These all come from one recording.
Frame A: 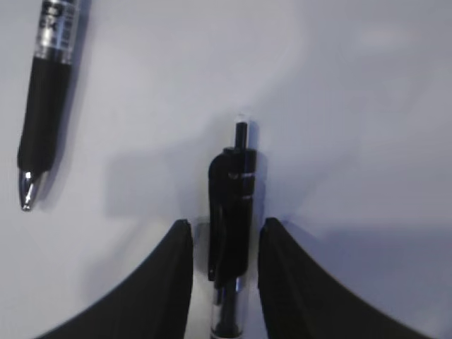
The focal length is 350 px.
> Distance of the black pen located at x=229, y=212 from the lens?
about 11.7cm
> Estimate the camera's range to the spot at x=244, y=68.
about 12.2cm
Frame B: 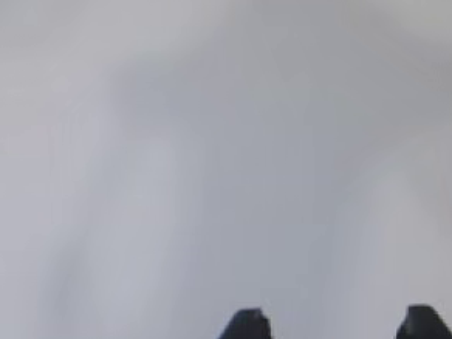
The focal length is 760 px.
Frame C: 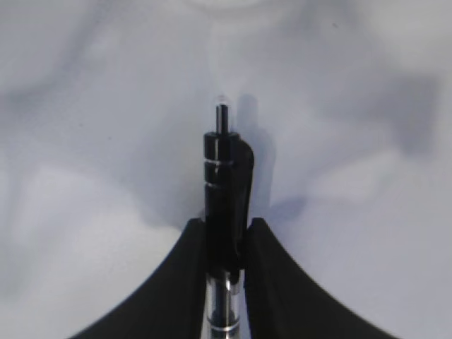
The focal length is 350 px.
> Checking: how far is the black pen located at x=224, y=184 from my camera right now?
about 10.6cm
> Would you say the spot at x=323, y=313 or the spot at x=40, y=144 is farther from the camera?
the spot at x=40, y=144
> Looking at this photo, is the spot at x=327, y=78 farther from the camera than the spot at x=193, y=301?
yes
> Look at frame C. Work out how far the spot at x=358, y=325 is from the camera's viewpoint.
about 6.2cm
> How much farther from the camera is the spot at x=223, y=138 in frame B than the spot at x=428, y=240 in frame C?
20.6cm
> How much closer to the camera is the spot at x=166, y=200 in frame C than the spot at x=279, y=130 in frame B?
21.4cm
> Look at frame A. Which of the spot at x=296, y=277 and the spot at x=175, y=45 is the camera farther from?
the spot at x=175, y=45
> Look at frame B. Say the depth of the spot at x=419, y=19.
about 35.2cm
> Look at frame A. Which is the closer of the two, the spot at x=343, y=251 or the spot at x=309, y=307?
the spot at x=309, y=307
